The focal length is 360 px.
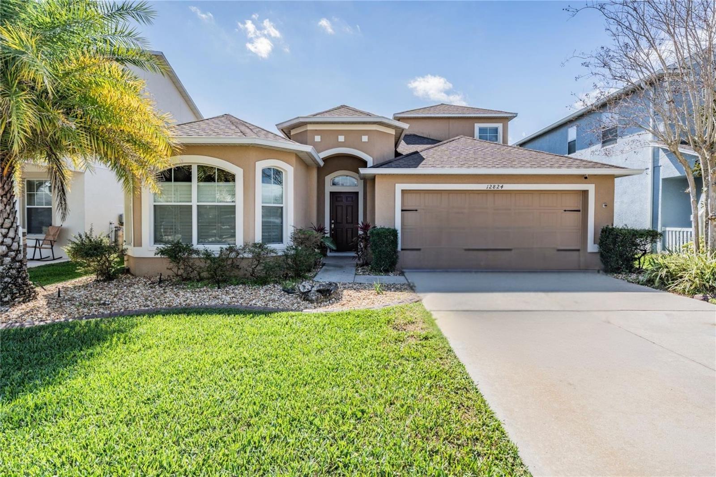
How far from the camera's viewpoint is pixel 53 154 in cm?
672

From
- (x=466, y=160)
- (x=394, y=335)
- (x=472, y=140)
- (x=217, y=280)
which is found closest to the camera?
(x=394, y=335)

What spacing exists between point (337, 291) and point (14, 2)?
7396 millimetres

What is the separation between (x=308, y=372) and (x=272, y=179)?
7100mm

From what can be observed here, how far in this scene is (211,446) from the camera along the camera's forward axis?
8.93 ft

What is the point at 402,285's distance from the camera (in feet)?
29.2

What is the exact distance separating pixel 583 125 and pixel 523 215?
931 cm

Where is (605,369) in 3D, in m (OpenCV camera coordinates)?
(2.86, 1.52, 4.14)

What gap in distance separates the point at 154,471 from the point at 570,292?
839cm

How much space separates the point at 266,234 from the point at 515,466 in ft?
27.4

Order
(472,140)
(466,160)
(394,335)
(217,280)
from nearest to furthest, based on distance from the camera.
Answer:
(394,335), (217,280), (466,160), (472,140)

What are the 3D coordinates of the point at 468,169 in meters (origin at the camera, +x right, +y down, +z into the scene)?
(3.37, -2.09, 10.89)

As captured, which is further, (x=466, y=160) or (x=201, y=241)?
(x=466, y=160)

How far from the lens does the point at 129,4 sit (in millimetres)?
6789

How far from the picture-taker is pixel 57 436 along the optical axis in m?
2.84

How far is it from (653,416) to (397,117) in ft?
55.6

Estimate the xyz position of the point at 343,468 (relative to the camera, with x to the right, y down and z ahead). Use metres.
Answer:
(-0.11, 1.63, 2.53)

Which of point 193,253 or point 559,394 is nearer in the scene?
point 559,394

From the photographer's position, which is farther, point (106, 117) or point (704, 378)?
point (106, 117)

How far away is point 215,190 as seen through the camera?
941 centimetres

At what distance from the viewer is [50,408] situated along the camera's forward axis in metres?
3.21

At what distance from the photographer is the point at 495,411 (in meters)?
3.27

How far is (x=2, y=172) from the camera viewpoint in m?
6.72
